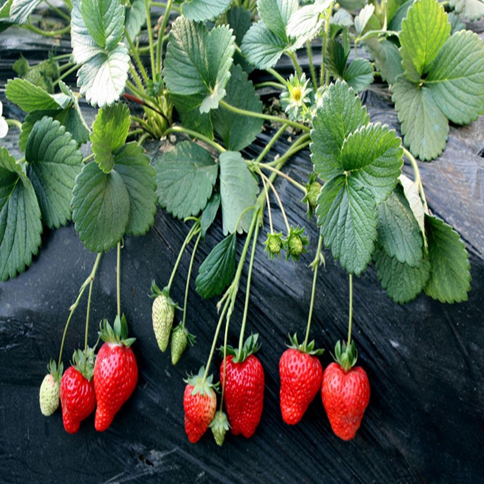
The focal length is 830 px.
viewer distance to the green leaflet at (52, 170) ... 45.0 cm
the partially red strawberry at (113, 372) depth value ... 46.3 cm
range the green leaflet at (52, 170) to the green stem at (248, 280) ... 12.3 cm
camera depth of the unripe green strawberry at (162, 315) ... 46.2 cm
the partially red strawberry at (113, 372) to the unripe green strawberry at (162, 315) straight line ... 4.2 cm
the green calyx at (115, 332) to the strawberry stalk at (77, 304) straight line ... 2.8 cm
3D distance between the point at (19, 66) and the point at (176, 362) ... 21.9 cm
